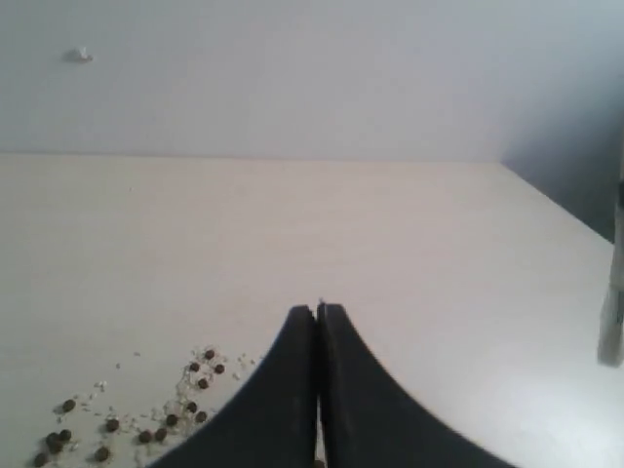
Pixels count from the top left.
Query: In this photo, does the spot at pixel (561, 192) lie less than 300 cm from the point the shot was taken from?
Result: Yep.
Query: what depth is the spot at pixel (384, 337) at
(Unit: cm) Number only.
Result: 49.5
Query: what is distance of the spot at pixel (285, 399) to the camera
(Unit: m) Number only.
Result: 0.076
